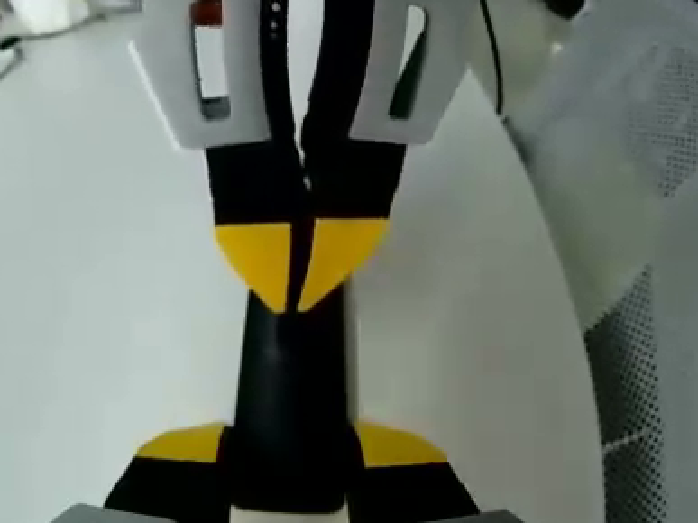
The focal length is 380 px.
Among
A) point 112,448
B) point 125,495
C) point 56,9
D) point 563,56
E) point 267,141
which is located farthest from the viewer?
point 56,9

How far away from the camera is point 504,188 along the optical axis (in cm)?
20.5

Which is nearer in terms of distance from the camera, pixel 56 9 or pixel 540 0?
pixel 56 9

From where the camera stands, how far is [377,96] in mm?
84

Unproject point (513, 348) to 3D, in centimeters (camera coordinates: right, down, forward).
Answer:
(7.0, 3.7, 14.9)

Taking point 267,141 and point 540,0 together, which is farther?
point 540,0

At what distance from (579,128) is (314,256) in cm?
24.7

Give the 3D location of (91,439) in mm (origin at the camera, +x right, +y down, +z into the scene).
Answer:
(-96, 72, 112)

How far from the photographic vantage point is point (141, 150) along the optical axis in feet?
0.69

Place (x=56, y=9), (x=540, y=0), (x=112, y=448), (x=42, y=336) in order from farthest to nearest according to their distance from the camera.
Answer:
(x=540, y=0) > (x=56, y=9) > (x=42, y=336) > (x=112, y=448)

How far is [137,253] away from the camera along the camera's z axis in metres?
0.17

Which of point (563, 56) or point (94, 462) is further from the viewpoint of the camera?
point (563, 56)

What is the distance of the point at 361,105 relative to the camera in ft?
0.28

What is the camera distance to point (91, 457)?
10.8 cm

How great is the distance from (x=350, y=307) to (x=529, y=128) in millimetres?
227

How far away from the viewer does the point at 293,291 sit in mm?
130

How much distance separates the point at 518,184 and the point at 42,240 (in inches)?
10.90

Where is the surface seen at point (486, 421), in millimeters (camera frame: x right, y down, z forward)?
(54, 61, 131)

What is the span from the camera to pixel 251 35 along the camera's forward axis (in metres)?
0.07

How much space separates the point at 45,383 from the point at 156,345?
57 mm

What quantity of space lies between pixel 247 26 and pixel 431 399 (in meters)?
0.13

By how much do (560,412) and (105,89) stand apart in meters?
0.39

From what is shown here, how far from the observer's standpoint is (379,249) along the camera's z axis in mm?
175
